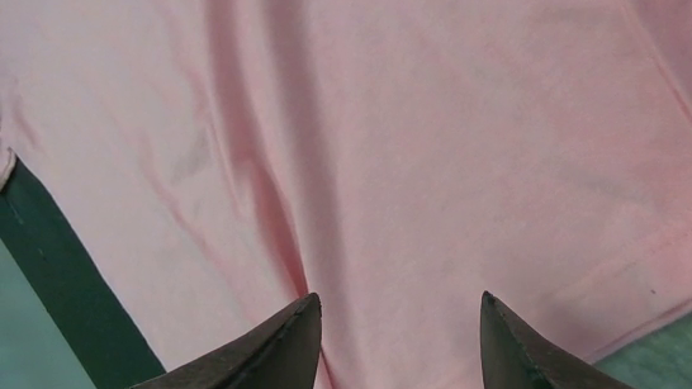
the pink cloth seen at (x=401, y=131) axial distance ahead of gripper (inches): 3.1
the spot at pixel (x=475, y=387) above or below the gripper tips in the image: below
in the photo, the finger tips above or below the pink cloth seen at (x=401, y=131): below
